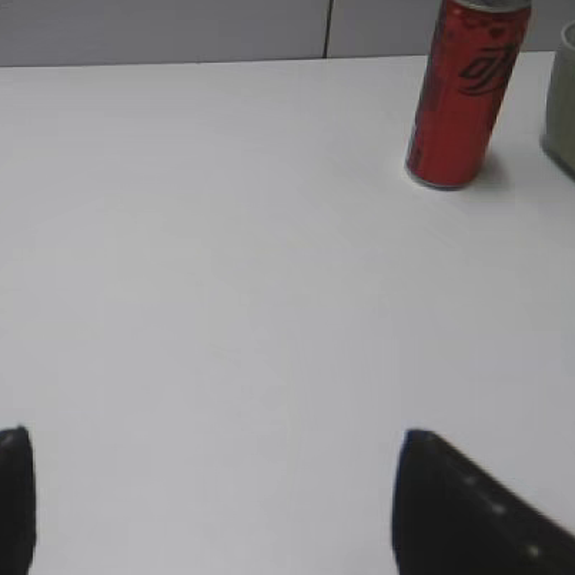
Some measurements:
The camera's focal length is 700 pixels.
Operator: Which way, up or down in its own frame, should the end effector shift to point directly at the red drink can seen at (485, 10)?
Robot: Up
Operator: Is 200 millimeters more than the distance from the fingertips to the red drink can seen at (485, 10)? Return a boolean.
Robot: False
